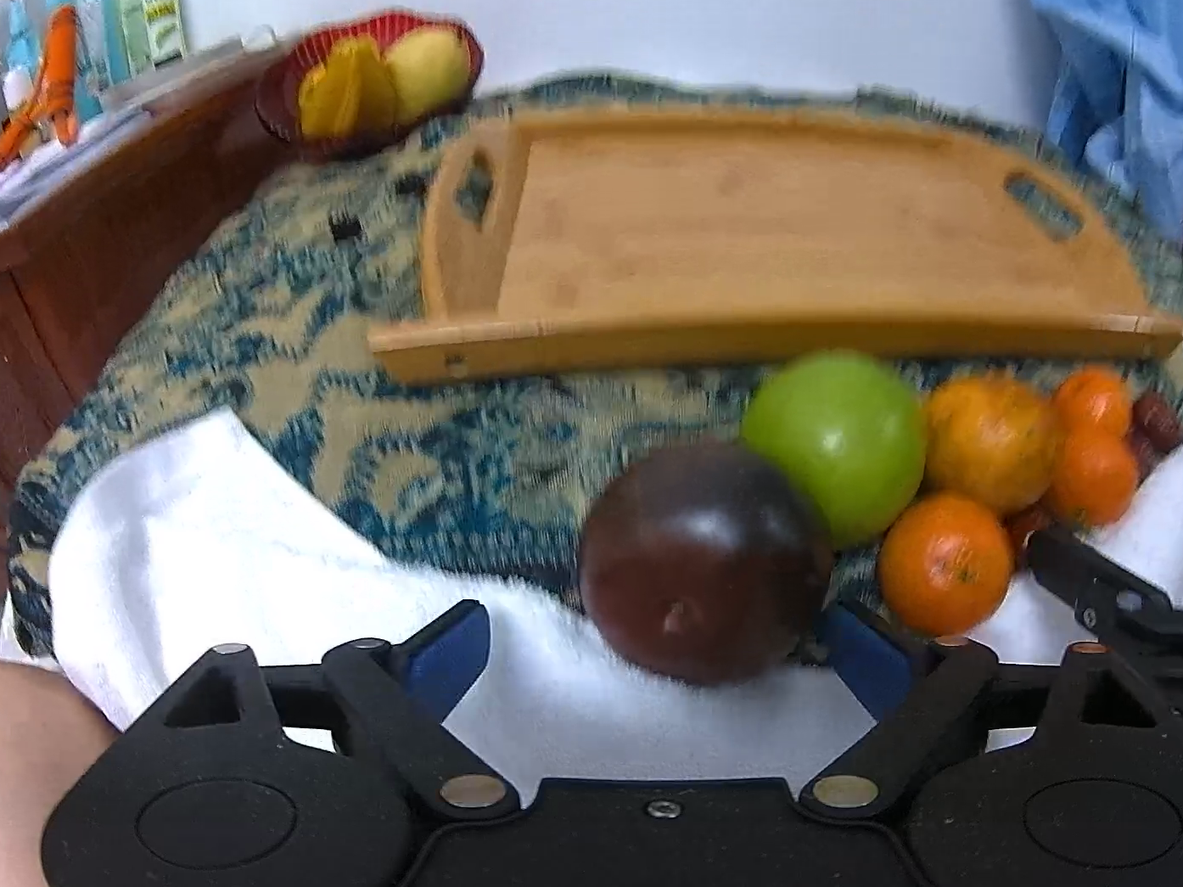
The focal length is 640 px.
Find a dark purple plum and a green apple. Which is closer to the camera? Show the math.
Dark purple plum: pixel (705, 561), depth ≈ 13.9 cm
Green apple: pixel (837, 442), depth ≈ 16.5 cm
Compare the depths: 13.9 < 16.5
Answer: dark purple plum
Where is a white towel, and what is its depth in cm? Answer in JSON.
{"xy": [243, 531], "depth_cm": 18.0}
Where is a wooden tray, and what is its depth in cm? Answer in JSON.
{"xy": [752, 209], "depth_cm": 31.6}
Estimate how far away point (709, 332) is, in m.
0.223
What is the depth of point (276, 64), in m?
0.441
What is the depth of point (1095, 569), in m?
0.139
